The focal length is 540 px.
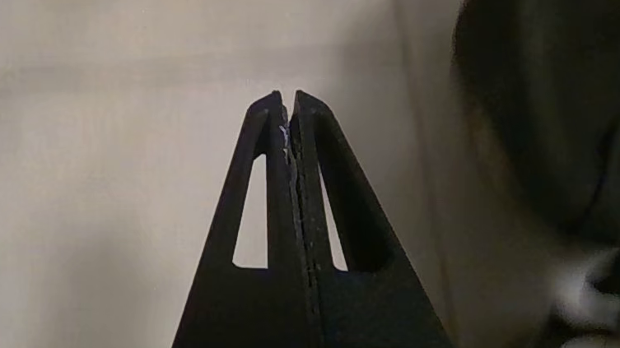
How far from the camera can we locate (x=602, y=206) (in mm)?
371

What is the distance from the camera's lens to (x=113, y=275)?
0.646 metres

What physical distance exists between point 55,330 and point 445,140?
0.537 meters

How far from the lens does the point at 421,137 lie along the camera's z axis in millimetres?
715

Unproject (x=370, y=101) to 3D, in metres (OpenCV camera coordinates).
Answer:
(0.078, -0.097, 0.717)

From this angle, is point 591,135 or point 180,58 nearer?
point 591,135

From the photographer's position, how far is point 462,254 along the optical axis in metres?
0.691

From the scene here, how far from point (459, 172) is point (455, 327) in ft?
0.610

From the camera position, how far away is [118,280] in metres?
0.646

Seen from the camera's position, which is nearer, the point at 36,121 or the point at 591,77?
the point at 591,77

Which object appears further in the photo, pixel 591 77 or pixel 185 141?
pixel 185 141

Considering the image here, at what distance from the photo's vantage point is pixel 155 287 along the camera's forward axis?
0.649 meters

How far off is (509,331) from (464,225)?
0.422ft

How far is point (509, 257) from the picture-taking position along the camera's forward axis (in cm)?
69.4

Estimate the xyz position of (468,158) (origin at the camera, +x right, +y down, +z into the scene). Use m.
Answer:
(0.199, -0.022, 0.713)

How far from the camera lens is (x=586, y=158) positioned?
37.1 centimetres

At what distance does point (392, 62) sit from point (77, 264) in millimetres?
480

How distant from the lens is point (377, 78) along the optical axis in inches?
28.49

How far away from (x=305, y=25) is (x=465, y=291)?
0.393 m

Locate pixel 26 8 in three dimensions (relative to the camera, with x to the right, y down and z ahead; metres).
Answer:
(-0.390, -0.229, 0.689)

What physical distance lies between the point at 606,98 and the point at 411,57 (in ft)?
1.267
